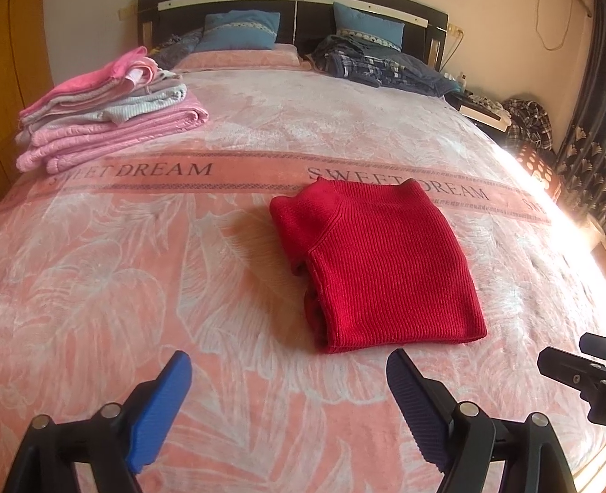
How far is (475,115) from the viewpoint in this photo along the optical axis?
1416 mm

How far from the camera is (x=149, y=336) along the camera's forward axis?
0.824 feet

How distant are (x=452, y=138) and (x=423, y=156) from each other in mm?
280

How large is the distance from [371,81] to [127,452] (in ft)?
4.549

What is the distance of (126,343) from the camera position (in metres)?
0.240

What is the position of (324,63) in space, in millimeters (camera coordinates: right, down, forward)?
(116, -896, 1152)

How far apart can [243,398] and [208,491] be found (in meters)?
0.097

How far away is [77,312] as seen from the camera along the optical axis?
25.2 centimetres

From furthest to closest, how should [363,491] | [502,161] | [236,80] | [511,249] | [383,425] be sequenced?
[236,80], [502,161], [511,249], [383,425], [363,491]

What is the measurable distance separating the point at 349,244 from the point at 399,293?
0.255ft

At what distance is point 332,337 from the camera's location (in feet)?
0.813

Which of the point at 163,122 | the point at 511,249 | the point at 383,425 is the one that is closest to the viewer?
the point at 383,425

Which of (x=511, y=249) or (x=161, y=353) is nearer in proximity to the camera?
(x=161, y=353)

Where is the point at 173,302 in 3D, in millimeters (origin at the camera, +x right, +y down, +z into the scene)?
(-144, 60, 284)

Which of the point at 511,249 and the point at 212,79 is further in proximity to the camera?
the point at 212,79

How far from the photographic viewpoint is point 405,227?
0.351m

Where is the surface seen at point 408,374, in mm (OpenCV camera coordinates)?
(39, 45, 89)

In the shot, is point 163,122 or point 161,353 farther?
point 163,122

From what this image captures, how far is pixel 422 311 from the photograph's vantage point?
0.924 ft

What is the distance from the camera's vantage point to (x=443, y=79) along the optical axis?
118.6 centimetres

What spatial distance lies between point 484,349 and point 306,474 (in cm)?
25.6

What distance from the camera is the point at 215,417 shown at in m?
0.207

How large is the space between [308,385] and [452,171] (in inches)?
23.37
